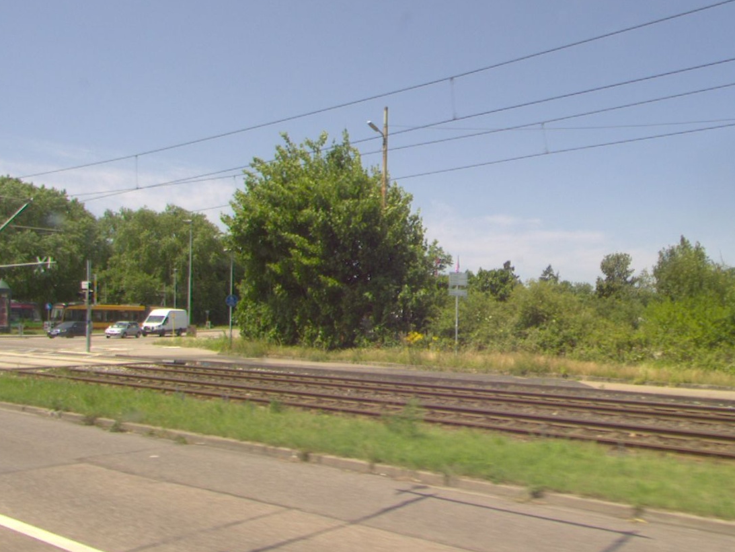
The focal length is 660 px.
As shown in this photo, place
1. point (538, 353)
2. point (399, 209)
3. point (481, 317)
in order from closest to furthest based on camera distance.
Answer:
point (538, 353)
point (481, 317)
point (399, 209)

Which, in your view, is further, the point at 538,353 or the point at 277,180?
the point at 277,180

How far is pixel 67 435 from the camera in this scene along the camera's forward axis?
31.6 ft

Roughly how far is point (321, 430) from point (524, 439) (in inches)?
119

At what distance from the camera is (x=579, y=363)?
22098mm

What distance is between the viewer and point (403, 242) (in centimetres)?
3046

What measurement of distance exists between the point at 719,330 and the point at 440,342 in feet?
36.3

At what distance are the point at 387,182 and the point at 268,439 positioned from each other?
23.8 m

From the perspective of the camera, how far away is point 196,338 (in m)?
42.0

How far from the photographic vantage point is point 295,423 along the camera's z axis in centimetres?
969

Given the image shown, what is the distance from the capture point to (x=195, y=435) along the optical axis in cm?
939

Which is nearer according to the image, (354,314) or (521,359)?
(521,359)

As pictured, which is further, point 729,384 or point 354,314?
point 354,314

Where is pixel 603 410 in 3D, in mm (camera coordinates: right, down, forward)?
(4734, 2601, 12642)

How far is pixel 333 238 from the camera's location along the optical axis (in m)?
31.5

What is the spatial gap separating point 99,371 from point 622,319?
18928 millimetres

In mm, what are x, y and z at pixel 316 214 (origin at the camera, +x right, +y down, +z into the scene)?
(-2173, -2594, 29977)

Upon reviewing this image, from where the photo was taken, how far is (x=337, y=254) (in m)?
30.8

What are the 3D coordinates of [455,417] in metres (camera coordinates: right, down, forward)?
(1.68, 2.60, 12.45)

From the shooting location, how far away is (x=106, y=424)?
1067 centimetres

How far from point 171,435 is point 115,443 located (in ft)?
2.58

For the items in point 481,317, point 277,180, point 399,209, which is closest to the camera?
point 481,317

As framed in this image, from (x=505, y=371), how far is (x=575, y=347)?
2.98 metres
